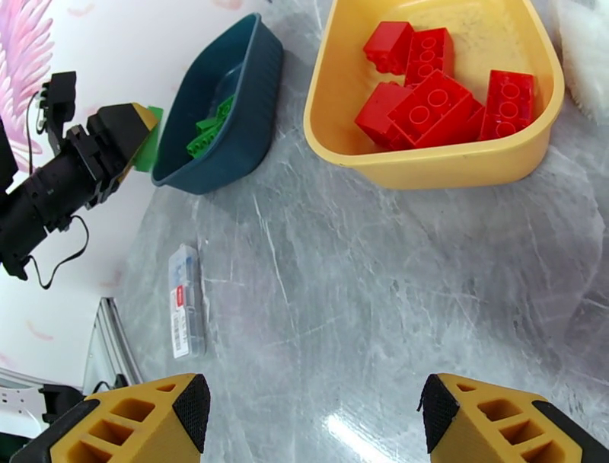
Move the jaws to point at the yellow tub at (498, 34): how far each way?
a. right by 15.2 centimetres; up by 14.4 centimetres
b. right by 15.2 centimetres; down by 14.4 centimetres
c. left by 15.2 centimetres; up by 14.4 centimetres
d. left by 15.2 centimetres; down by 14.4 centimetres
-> a
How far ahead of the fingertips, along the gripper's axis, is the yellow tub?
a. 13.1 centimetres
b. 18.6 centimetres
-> b
